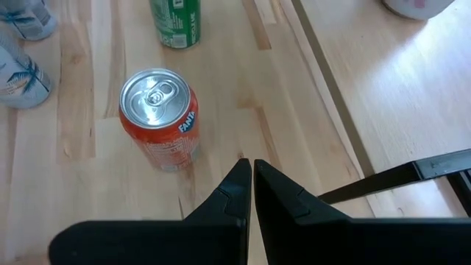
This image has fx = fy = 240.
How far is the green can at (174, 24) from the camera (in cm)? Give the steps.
True size ≈ 5.8 cm
Opposite edges: (155, 24), (199, 24)
Size in the image = 199 − 155 = 44 px
Depth = focal length × true size / size in the image = 240 × 5.8 / 44 = 31.6 cm
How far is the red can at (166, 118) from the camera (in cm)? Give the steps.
True size ≈ 5.8 cm
Opposite edges: (121, 121), (197, 117)
Size in the image = √((197 − 121)² + (121 − 117)²) = 76 px
Depth = focal length × true size / size in the image = 240 × 5.8 / 76 = 18.3 cm
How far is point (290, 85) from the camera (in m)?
0.356
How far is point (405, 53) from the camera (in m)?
0.206
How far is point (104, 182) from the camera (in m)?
0.273
